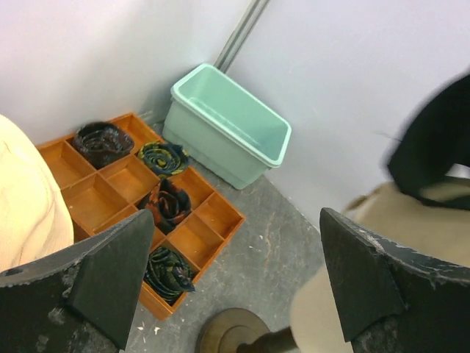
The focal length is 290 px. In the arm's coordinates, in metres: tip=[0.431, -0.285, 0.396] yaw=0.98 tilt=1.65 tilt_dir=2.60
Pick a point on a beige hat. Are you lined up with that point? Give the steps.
Beige hat: at (37, 228)
Where the gripper would land if it went straight down: below the picture
Gap right in the picture ≈ -0.109 m
Gap up in the picture ≈ 0.048 m
Picture right, in the arm's axes = (cos(yaw), sin(yaw)) = (cos(0.98), sin(0.98)) = (0.557, 0.830)
Picture up, in the arm's axes = (-sin(yaw), cos(yaw)) = (-0.830, 0.557)
Move = gap right × picture right + gap up × picture up = -0.109 × (0.557, 0.830) + 0.048 × (-0.830, 0.557) = (-0.101, -0.064) m
New position = tip + move = (0.431, -0.285) + (-0.101, -0.064) = (0.330, -0.349) m
Distance to move = √((-0.101)² + (-0.064)²) = 0.120 m
Lined up (within 0.02 m)? 0.120 ≥ 0.02, so no
